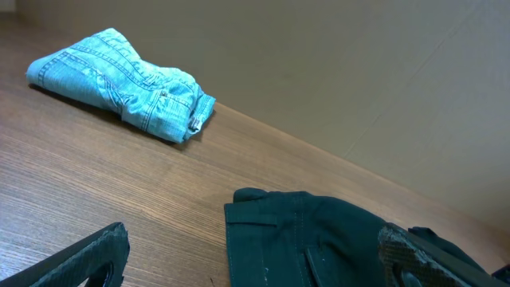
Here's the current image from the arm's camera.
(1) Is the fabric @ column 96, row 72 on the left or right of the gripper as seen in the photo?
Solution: My answer: left.
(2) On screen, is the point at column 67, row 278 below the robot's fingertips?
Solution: Yes.
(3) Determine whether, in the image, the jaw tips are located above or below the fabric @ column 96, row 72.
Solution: In the image, the jaw tips are below the fabric @ column 96, row 72.
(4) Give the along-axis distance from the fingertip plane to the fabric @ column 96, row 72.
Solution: Roughly 31.2 centimetres.
